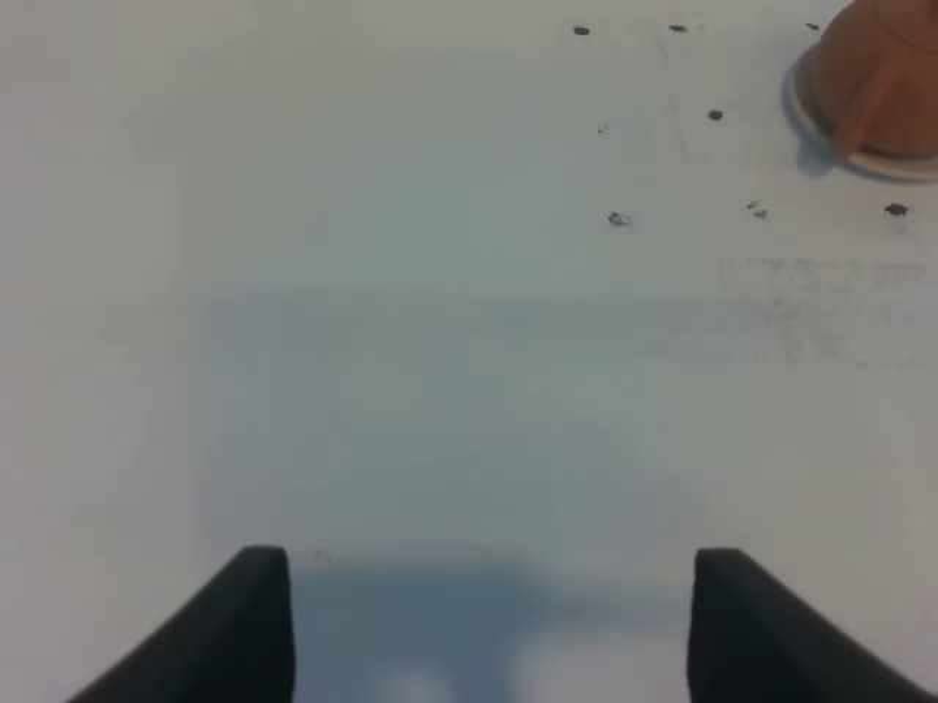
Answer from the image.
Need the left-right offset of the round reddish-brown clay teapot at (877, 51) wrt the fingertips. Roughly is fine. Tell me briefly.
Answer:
18 centimeters right, approximately.
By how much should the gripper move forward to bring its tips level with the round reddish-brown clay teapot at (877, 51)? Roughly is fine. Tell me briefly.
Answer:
Still 33 centimeters.
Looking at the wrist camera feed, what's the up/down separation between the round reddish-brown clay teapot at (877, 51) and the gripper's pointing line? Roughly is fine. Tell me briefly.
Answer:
Estimate: 4 centimeters up.
